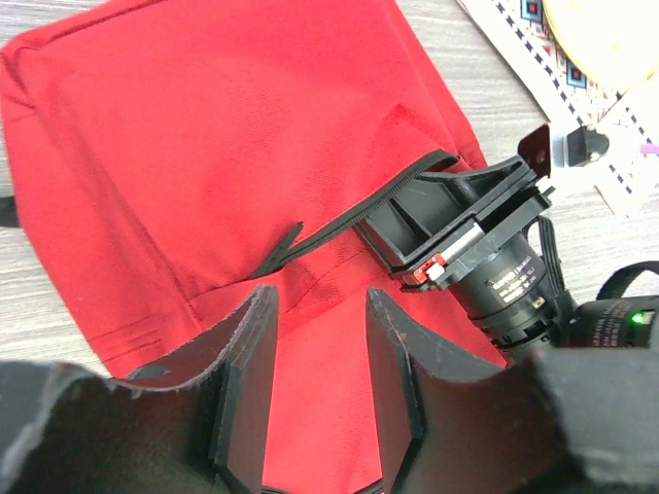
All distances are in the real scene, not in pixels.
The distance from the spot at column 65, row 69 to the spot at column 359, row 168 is 7.8 in.
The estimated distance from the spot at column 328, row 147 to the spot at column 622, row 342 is 7.3 in.
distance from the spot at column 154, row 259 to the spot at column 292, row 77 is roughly 5.7 in
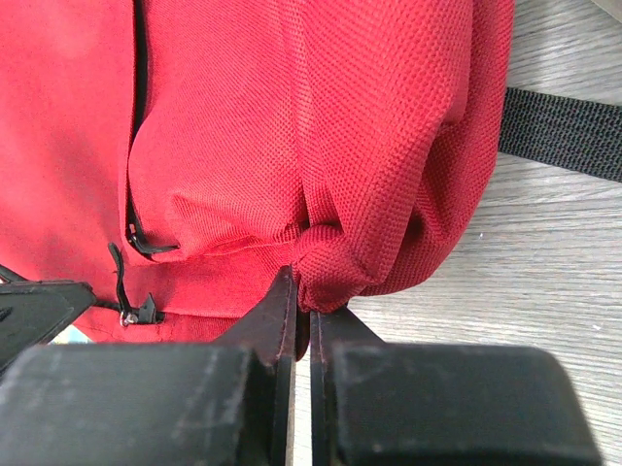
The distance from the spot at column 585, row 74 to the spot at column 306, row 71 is 4.2 in.
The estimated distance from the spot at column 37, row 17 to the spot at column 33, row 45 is 0.7 in.
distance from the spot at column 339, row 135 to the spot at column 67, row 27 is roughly 9.3 in
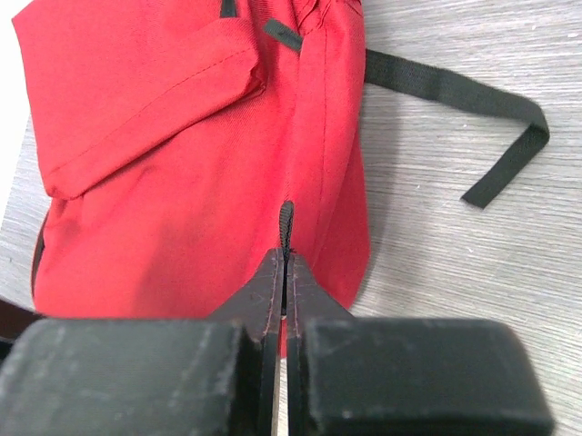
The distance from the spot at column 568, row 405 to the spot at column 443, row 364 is 8.7 in.
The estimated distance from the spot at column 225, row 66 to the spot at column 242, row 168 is 2.6 in.
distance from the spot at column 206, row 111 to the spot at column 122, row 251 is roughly 4.4 in
